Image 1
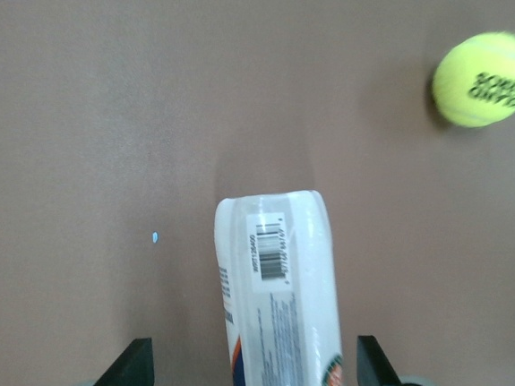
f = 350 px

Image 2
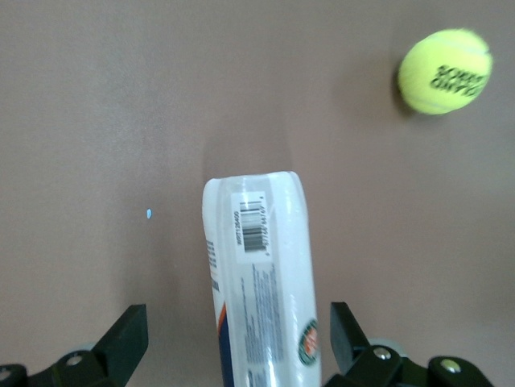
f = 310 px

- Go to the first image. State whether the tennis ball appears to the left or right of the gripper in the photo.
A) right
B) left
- A
